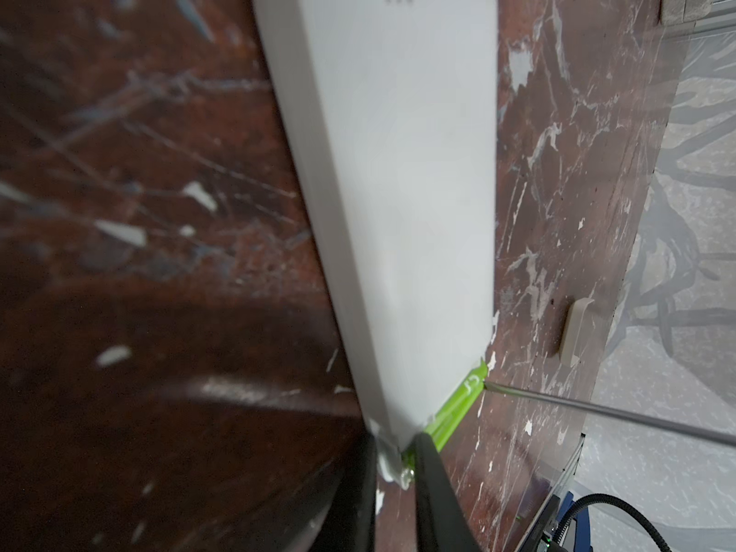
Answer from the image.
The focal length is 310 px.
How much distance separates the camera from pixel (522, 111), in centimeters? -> Around 12.0cm.
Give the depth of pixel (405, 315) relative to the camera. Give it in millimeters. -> Looks like 77mm.
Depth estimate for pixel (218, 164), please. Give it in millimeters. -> It's about 53mm away.
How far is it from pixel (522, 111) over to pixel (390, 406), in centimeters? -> Roughly 11.7cm in a straight line.
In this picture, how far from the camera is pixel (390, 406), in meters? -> Depth: 0.082m.
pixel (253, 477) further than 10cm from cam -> no
